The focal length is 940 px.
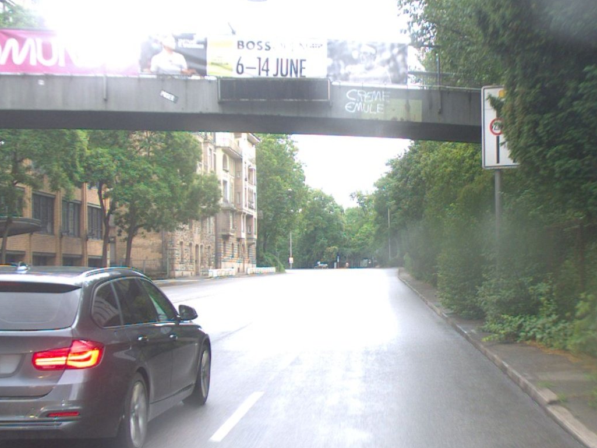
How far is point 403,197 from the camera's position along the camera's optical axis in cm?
4560

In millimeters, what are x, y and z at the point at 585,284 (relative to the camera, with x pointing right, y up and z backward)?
(4270, -855, -13689)

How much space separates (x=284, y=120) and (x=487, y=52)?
32.4ft

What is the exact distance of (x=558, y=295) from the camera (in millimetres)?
15373

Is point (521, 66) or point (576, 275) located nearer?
point (521, 66)

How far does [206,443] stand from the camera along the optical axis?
8166 millimetres

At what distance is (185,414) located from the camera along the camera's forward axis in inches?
375

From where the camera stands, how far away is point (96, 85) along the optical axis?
2164cm

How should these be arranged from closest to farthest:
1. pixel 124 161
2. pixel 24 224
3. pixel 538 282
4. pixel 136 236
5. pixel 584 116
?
pixel 584 116 < pixel 538 282 < pixel 24 224 < pixel 124 161 < pixel 136 236

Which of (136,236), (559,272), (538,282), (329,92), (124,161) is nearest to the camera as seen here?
(559,272)

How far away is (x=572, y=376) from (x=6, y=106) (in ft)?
48.5

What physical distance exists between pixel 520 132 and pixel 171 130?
13.2 metres

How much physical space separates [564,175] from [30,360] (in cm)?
738

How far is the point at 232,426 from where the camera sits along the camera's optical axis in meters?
9.13

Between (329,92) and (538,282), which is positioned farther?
(329,92)

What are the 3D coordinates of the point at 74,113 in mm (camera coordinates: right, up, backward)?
(-4937, 2318, -21650)

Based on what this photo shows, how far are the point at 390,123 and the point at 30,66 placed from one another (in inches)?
317

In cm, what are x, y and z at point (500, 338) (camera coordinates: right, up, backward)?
(348, -189, -1602)

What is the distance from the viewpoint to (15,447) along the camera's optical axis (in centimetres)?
602

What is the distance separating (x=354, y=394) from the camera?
36.7 feet

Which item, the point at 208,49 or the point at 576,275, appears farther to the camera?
the point at 208,49

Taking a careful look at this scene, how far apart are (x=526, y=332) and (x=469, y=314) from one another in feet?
22.0

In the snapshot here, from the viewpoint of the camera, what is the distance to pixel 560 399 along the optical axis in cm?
970
